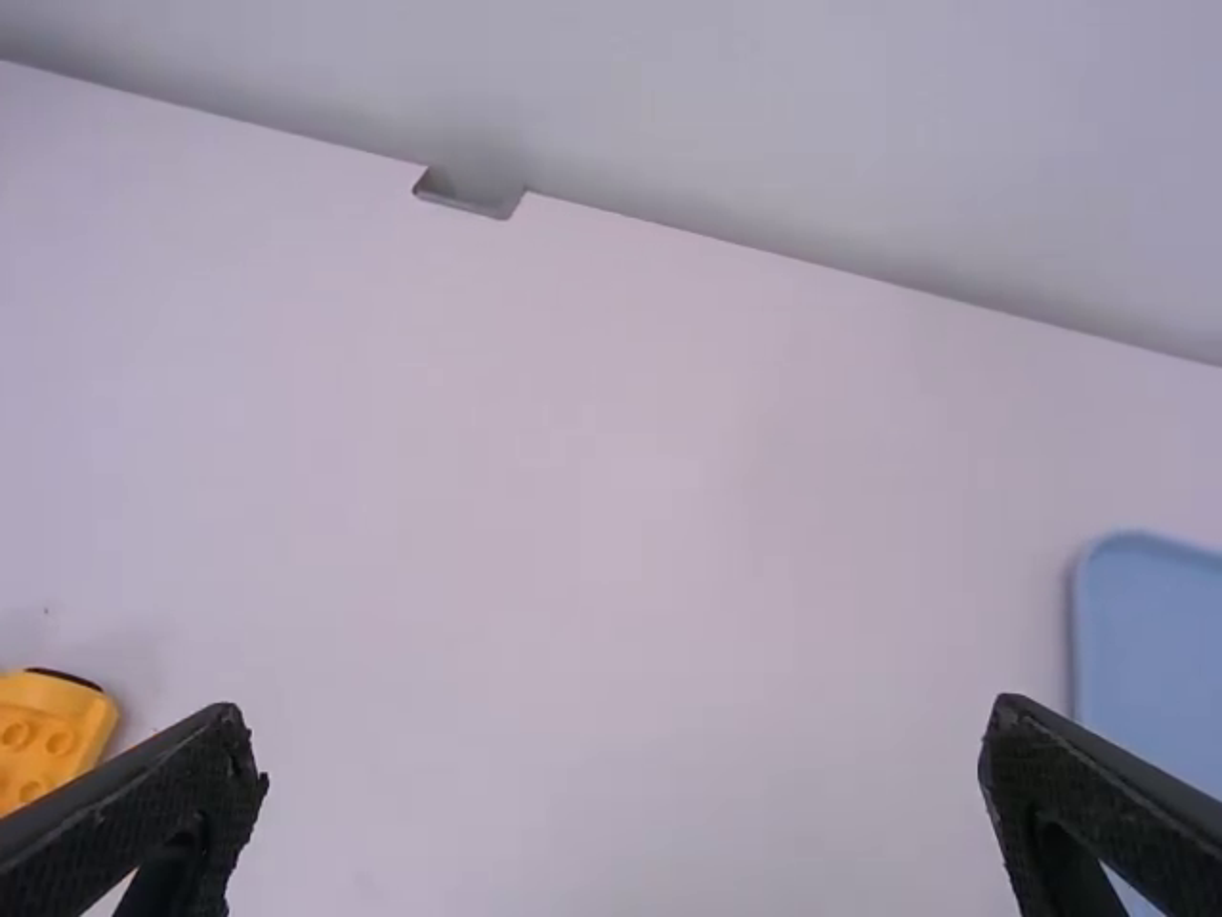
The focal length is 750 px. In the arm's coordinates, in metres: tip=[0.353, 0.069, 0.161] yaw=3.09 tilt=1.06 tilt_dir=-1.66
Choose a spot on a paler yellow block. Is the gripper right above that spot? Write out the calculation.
Paler yellow block: pixel (58, 717)
Going straight down, the gripper lands at: (586, 896)
Error right in the picture ≈ -0.185 m
Error up in the picture ≈ 0.051 m
Picture right, in the arm's axes = (cos(yaw), sin(yaw)) = (cos(3.09), sin(3.09)) = (-0.999, 0.052)
Picture up, in the arm's axes = (-sin(yaw), cos(yaw)) = (-0.052, -0.999)
Move = error right × picture right + error up × picture up = -0.185 × (-0.999, 0.052) + 0.051 × (-0.052, -0.999) = (0.182, -0.061) m
New position = tip + move = (0.353, 0.069) + (0.182, -0.061) = (0.535, 0.008) m
Length of the move = √(0.182² + (-0.061)²) = 0.192 m
Lined up (within 0.02 m)? 0.192 ≥ 0.02, so no
